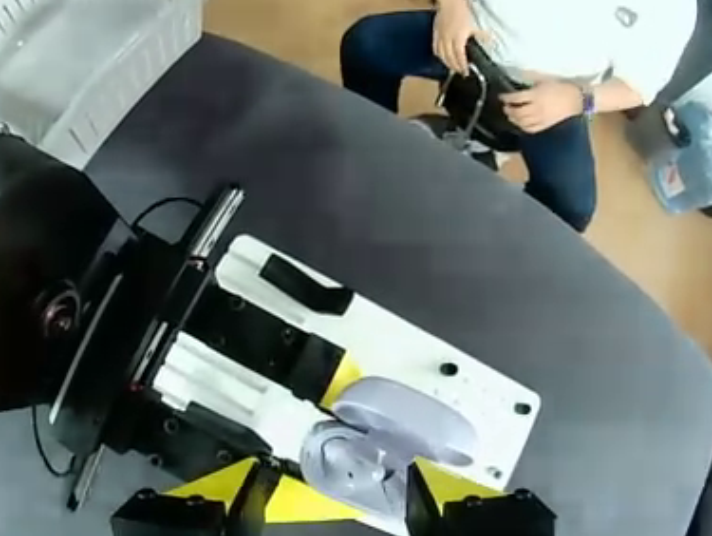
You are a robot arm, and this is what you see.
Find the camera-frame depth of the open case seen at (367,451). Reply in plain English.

Looks like 4.4 inches.

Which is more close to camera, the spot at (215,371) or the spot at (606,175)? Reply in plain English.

The spot at (215,371), it seems.

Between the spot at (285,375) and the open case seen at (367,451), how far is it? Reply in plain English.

It's about 1.4 inches.

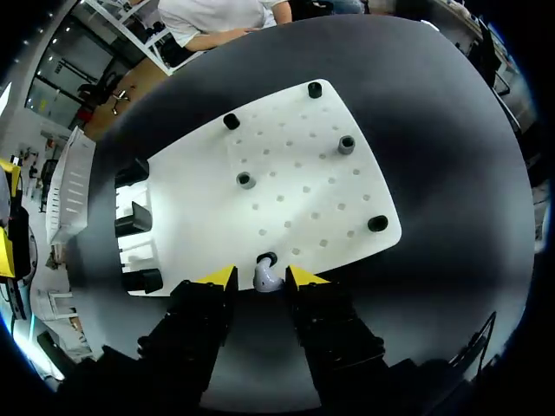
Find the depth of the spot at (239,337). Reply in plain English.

Looks like 5.0 inches.

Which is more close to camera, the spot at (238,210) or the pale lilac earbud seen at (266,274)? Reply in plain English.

The pale lilac earbud seen at (266,274), it seems.

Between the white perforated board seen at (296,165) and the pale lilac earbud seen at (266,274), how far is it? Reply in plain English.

It's about 3.2 inches.

